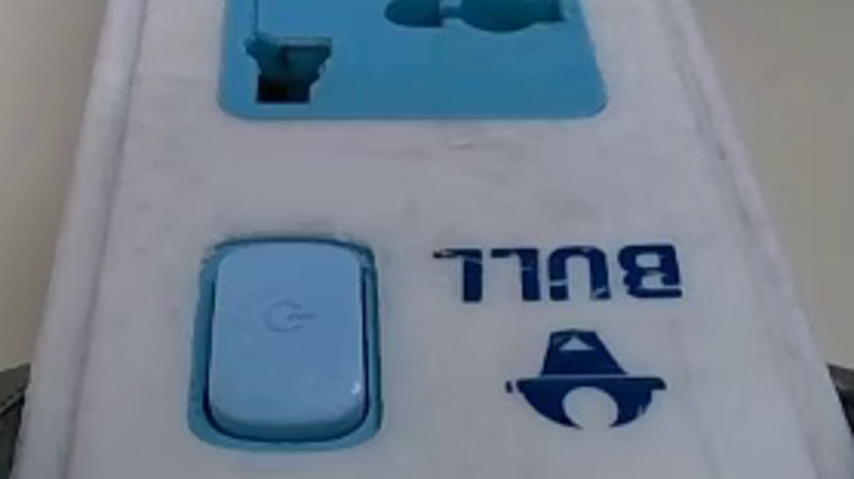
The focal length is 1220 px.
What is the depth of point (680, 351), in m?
0.082
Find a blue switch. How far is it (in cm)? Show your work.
Location: (284, 299)
Edge pixels: (207, 343), (370, 343)
Apparent span = 370 - 207 = 163 px
Physical span: about 1.1 cm
Distance = focal length * physical span / apparent span = 1220 * 1.1 / 163 = 8.2 cm
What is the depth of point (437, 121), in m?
0.098
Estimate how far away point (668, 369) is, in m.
0.081
